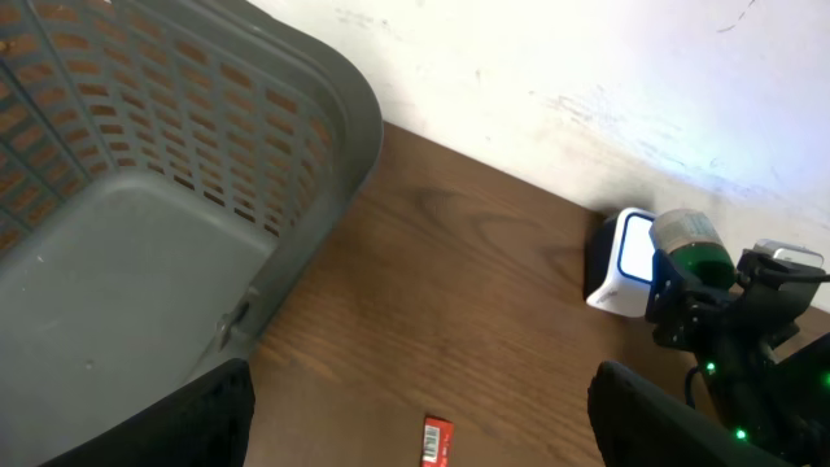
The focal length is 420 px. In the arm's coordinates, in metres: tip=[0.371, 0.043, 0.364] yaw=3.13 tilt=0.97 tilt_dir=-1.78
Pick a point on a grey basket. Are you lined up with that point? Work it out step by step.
Grey basket: at (191, 129)
Where the gripper would land, going straight down: (307, 436)
Gap right in the image ≈ -0.144 m
Gap up in the image ≈ 0.244 m
Image right, in the arm's axes = (cos(yaw), sin(yaw)) = (cos(3.13), sin(3.13)) = (-1.000, 0.012)
Image up, in the arm's axes = (-sin(yaw), cos(yaw)) = (-0.012, -1.000)
Move = gap right × image right + gap up × image up = -0.144 × (-1.000, 0.012) + 0.244 × (-0.012, -1.000) = (0.141, -0.246) m
Target = tip + move = (0.371, 0.043) + (0.141, -0.246) = (0.512, -0.203) m
Length of the move = √(0.141² + (-0.246)²) = 0.284 m
Lined up (within 0.02 m)? 0.284 ≥ 0.02, so no
